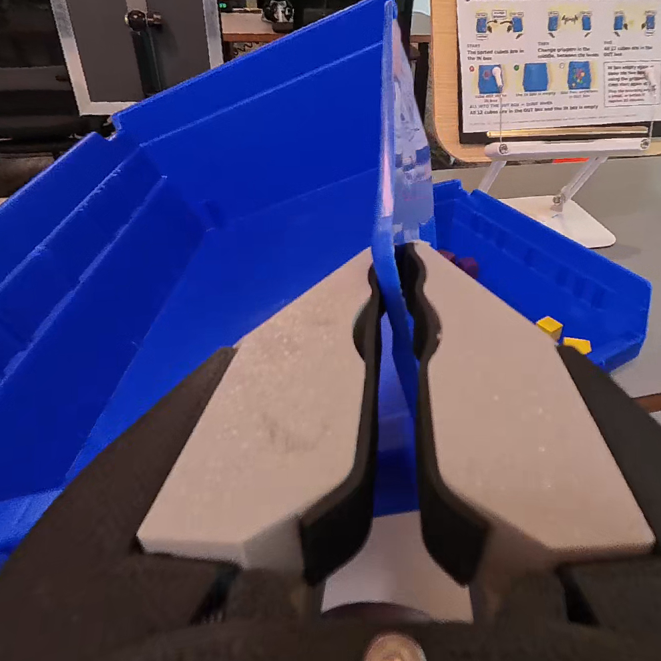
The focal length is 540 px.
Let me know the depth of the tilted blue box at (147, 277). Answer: 34.2 cm
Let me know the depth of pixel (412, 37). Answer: 226.1 cm
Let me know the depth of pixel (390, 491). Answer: 14.5 cm
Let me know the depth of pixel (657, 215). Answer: 78.1 cm
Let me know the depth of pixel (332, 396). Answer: 8.6 cm
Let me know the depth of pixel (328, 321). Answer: 10.2 cm
